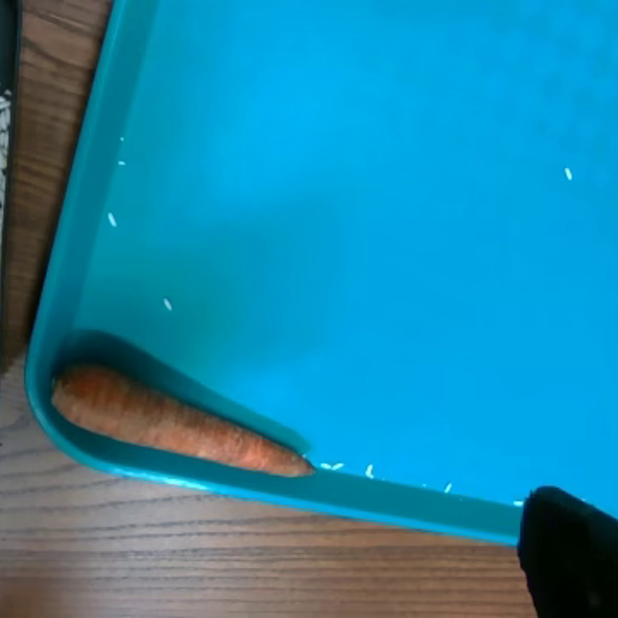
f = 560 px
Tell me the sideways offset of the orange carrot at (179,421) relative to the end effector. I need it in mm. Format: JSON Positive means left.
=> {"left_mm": 33}
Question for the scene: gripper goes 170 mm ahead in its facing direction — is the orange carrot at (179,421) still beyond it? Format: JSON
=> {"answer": false}
